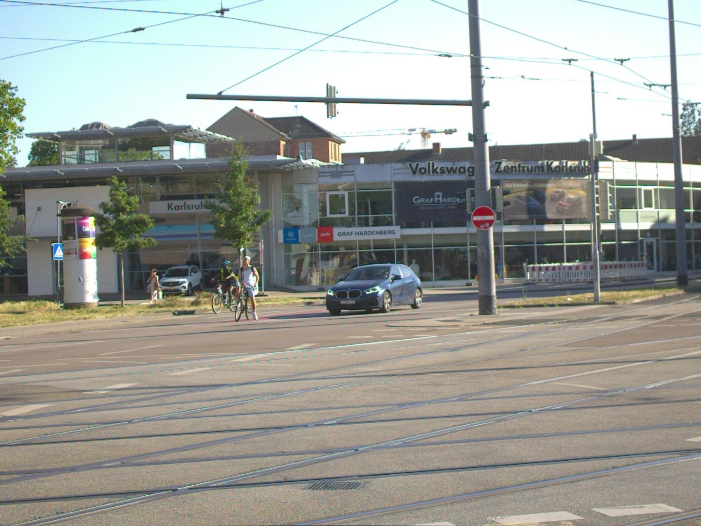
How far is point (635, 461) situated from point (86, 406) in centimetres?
765

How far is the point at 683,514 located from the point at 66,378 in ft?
45.7

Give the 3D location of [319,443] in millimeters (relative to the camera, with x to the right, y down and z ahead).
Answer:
(-260, 1499, 12555)

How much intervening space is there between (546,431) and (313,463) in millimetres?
2515

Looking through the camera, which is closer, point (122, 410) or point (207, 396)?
point (122, 410)

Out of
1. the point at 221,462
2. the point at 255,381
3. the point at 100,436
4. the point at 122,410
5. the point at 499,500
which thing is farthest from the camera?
the point at 255,381

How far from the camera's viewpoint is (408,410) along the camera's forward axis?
600 inches

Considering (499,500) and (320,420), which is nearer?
(499,500)

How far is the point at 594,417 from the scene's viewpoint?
1399 cm

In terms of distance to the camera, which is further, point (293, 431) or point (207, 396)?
point (207, 396)

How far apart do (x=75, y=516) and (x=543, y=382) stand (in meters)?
9.74

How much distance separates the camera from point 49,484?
10728 mm

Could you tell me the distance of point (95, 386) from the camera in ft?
64.0

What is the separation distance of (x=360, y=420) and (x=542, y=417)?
1.74 metres

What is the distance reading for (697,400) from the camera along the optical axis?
15372 mm

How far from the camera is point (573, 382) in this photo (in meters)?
18.1

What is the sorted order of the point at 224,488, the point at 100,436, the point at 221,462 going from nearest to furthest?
1. the point at 224,488
2. the point at 221,462
3. the point at 100,436

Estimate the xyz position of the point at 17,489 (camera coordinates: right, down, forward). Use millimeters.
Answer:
(-2362, 1598, 10612)

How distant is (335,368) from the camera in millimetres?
21648

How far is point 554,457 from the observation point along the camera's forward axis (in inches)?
446

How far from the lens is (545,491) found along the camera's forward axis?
9.71 m

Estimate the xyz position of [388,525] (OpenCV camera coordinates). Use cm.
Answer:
(22, 152, 875)

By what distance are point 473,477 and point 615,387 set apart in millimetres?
6926
